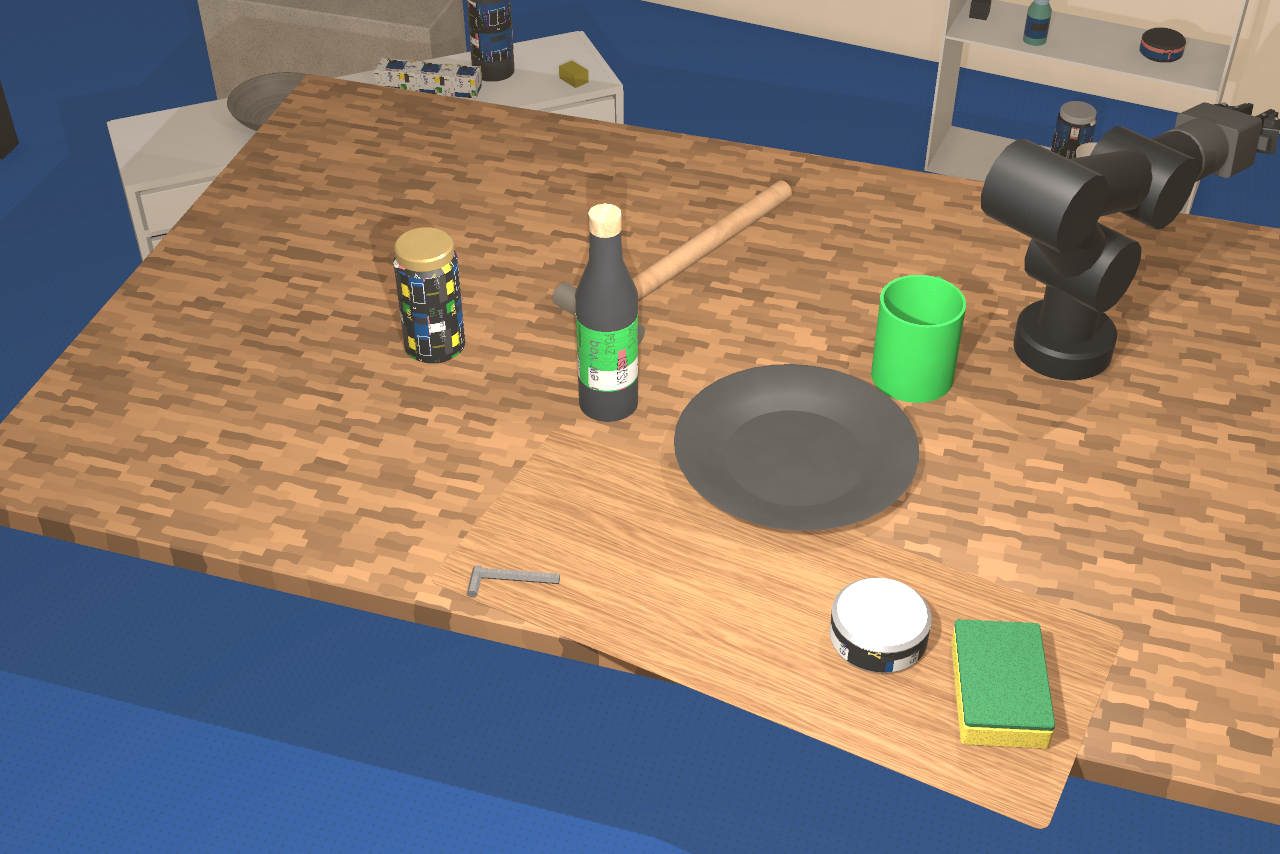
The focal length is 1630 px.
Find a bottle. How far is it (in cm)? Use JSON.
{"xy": [607, 323], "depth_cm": 154.6}
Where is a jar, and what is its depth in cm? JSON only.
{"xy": [429, 295], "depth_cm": 163.1}
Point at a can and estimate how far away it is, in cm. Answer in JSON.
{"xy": [880, 625], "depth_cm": 138.6}
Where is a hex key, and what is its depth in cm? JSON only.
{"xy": [507, 575], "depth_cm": 146.7}
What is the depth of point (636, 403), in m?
1.641
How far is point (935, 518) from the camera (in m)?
1.530
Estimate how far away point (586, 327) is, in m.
1.559
